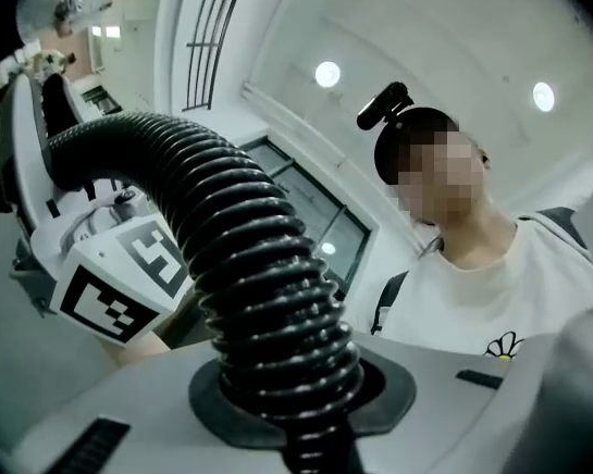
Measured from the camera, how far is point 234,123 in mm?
3038

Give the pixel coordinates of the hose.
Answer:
(251, 264)

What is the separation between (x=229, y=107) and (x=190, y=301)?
4125mm

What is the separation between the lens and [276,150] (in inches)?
149.07

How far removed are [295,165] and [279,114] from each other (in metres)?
1.291

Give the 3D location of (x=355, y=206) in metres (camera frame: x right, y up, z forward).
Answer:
(1.372, 0.737, 3.730)

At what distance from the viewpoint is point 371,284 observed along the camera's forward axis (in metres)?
2.819

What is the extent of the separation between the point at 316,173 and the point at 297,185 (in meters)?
0.543

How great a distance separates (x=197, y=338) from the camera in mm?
1666

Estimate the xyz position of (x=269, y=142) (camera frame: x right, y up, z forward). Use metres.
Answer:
(-0.666, 2.326, 3.773)

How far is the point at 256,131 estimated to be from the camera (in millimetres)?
3230

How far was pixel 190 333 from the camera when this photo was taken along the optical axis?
5.445 ft

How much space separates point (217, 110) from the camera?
2.986 meters

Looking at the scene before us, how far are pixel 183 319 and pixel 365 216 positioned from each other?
399.1cm

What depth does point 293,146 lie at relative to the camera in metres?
3.529
